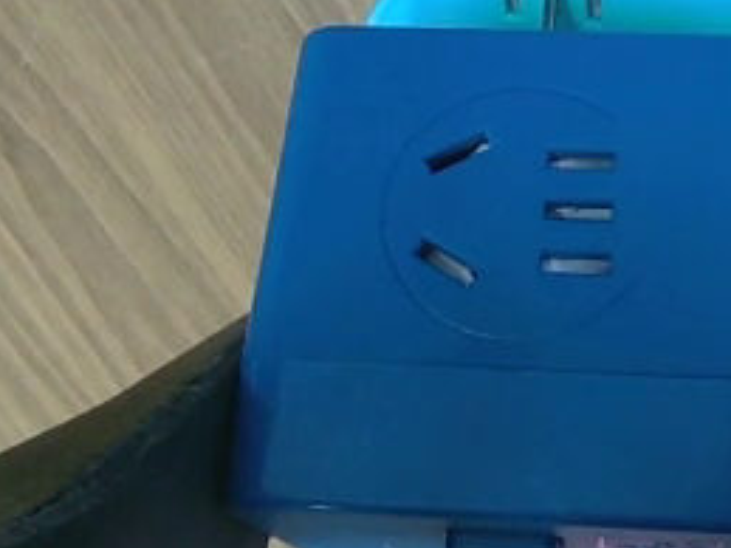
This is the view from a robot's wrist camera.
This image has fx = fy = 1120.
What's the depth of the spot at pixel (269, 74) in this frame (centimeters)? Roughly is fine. 23 cm
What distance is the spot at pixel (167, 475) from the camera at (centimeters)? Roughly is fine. 11 cm
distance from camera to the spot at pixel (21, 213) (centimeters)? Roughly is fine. 28 cm
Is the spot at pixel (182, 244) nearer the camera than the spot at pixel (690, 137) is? No
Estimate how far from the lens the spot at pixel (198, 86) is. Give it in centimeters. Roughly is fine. 24 cm
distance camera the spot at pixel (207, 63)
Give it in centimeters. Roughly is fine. 24 cm
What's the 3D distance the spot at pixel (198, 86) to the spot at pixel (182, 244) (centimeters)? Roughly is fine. 4 cm
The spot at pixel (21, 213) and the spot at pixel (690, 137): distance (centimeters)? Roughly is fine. 19 cm
